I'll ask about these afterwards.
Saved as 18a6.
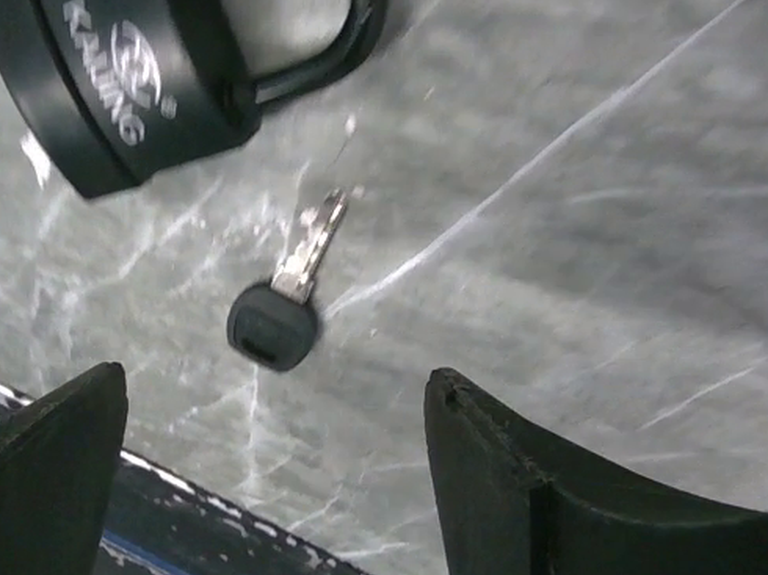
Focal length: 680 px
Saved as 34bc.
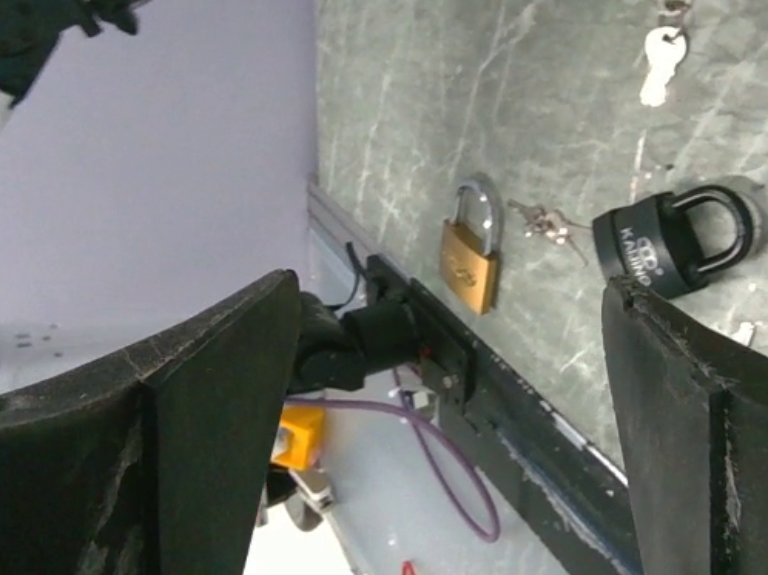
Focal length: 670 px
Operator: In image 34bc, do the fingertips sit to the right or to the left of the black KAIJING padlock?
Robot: left
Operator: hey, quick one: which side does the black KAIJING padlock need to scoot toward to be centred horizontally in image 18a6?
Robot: right
